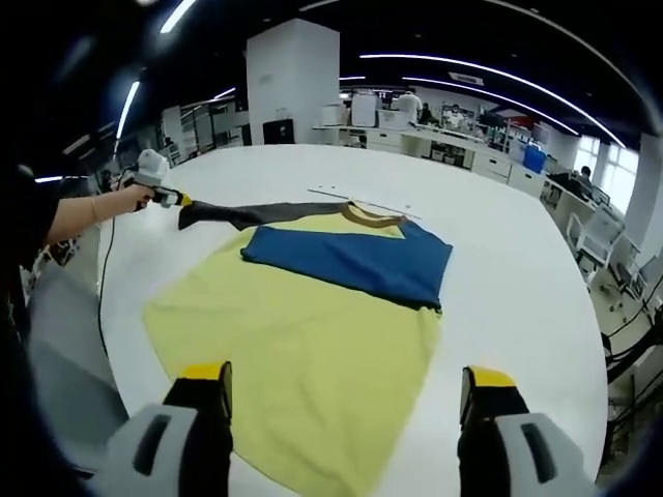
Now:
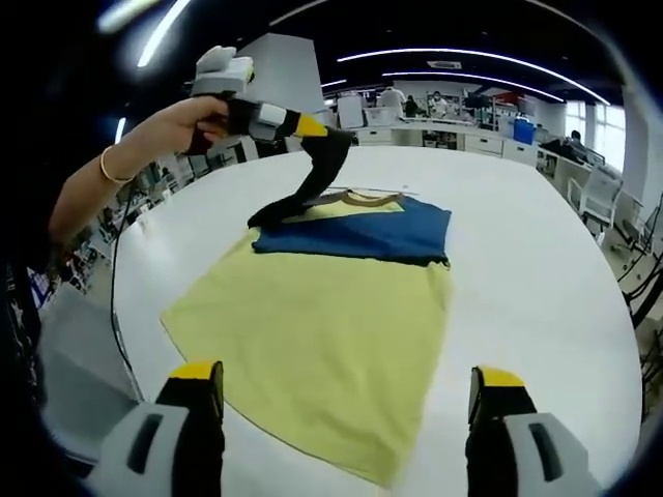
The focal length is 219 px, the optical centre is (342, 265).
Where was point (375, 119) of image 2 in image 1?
[387, 122]
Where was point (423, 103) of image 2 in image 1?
[437, 112]
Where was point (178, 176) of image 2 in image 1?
[182, 147]
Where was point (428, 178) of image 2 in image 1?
[433, 200]
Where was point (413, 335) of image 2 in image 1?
[391, 385]
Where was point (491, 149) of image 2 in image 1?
[498, 171]
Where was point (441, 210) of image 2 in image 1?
[443, 244]
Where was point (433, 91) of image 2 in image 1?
[451, 103]
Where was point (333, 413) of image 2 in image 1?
[303, 449]
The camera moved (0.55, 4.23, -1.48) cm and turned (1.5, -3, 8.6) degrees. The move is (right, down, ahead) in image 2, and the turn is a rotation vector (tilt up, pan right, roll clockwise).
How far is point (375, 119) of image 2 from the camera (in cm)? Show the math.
Match in image 1: (387, 122)
Lens distortion: too large to triangulate
Estimated depth ≈ 196.5 cm
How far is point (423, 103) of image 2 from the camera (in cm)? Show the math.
Match in image 1: (437, 112)
Lens distortion: too large to triangulate
Estimated depth ≈ 425.5 cm
